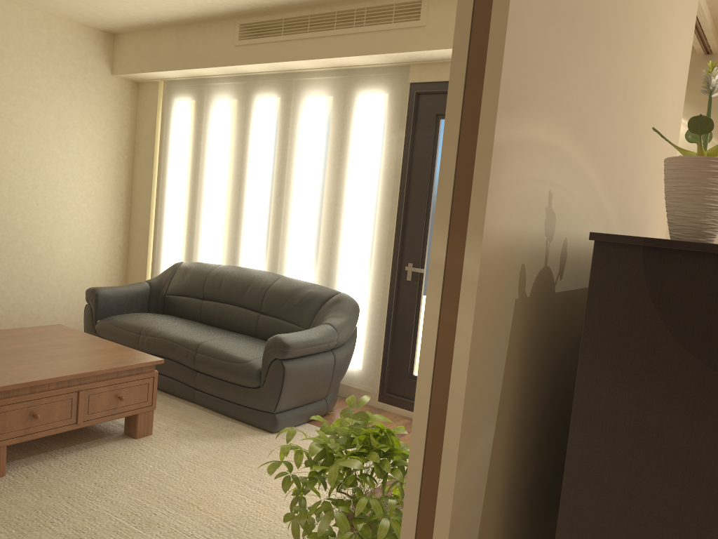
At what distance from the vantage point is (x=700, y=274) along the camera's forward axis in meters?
1.20

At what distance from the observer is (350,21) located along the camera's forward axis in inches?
188

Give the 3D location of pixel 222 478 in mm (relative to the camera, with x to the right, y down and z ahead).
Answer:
(-732, 1119, 3336)

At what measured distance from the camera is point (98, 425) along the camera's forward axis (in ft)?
12.8

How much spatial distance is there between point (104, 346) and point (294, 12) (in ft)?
9.35

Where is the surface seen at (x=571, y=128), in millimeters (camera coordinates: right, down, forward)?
(526, -350, 1541)

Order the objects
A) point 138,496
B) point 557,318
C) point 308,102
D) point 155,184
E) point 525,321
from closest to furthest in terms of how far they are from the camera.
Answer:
point 525,321, point 557,318, point 138,496, point 308,102, point 155,184

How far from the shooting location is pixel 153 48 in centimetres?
583

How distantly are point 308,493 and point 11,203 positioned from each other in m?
4.10

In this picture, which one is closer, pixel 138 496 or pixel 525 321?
pixel 525 321

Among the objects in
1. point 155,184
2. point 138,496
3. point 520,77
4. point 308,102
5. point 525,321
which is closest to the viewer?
point 520,77

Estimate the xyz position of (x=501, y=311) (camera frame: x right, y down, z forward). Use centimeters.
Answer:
(30, 9, 133)

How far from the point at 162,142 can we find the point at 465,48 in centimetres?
553

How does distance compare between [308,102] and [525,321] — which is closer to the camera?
[525,321]

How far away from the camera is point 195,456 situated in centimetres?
358

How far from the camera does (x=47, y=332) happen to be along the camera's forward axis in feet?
13.8

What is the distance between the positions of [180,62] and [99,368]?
3232 millimetres

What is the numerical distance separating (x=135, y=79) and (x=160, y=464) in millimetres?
4335

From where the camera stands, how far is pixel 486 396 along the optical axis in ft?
4.33

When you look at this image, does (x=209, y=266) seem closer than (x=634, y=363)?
No

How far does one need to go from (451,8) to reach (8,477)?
12.3 ft

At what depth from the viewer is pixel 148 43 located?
5868mm

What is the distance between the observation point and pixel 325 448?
170 centimetres
